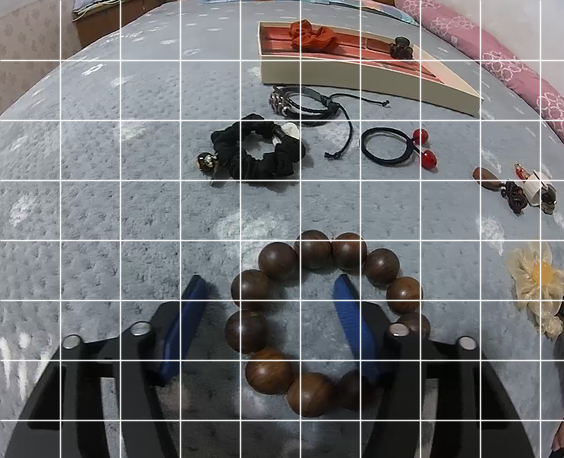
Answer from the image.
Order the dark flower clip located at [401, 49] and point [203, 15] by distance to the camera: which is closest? dark flower clip located at [401, 49]
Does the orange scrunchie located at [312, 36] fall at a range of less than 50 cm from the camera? yes
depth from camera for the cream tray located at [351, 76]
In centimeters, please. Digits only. 23.9
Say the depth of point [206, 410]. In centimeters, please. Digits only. 8.0
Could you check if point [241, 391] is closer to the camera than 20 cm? yes
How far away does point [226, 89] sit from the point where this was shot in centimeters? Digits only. 23.1
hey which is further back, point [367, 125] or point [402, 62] point [402, 62]
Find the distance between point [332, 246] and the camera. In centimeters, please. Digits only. 12.8
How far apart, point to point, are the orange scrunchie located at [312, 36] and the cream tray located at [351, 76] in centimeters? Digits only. 14.5
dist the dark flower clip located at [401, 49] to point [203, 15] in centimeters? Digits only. 67.5
